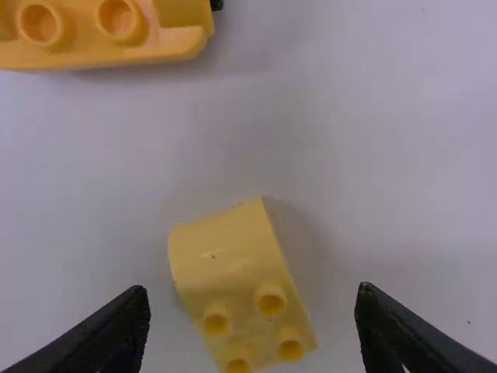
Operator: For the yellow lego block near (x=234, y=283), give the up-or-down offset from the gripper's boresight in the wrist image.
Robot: Up: 1.6 centimeters
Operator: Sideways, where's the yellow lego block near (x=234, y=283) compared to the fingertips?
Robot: Left: 0.5 centimeters
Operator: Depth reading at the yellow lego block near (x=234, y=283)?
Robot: 8.0 centimeters
